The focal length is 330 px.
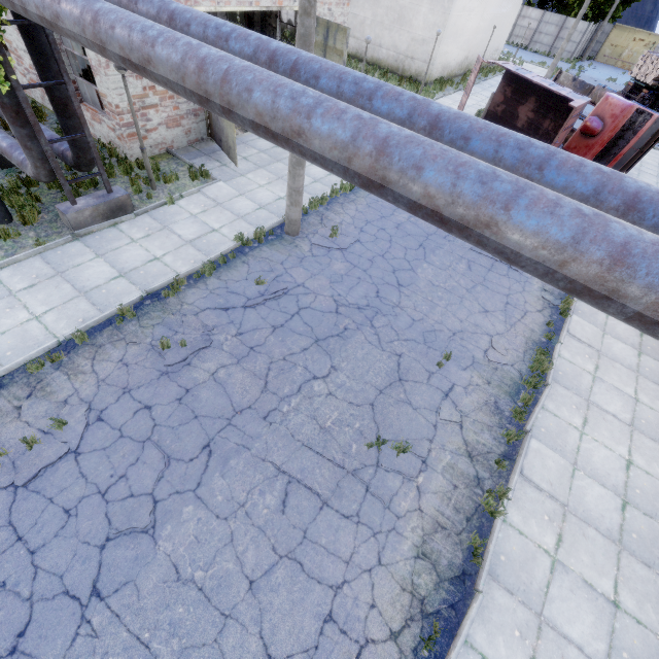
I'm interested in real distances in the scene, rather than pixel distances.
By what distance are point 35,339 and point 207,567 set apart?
5876mm

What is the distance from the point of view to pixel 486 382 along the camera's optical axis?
798 cm

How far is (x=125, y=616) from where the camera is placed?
4543 mm

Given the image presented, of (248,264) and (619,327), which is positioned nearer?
(248,264)

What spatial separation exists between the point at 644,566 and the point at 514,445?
2.70 m

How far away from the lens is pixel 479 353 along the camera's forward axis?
8539 millimetres

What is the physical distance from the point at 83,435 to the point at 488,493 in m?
7.39

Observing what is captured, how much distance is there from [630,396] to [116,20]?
12197mm

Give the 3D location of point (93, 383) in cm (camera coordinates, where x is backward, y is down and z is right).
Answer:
(-654, 107, -469)

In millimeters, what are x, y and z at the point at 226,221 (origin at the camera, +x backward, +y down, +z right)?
(-10492, -3426, -3295)

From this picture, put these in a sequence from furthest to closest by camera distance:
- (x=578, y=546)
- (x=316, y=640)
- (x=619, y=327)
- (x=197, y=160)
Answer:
(x=197, y=160), (x=619, y=327), (x=578, y=546), (x=316, y=640)

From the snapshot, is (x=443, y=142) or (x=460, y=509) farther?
(x=460, y=509)

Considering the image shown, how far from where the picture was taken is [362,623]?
191 inches

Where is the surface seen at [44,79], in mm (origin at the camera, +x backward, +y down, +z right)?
(-7598, -5758, -6565)

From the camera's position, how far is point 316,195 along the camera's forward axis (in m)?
12.3

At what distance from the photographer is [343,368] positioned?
7.64m

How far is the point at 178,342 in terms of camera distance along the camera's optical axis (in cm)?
727

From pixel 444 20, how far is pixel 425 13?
4.61 feet

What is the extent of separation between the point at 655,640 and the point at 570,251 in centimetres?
717

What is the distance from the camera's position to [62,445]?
5727 mm

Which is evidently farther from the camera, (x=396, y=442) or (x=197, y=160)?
(x=197, y=160)

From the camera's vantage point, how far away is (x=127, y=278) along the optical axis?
8.40 metres

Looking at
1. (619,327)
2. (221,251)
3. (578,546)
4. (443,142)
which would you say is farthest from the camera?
(619,327)
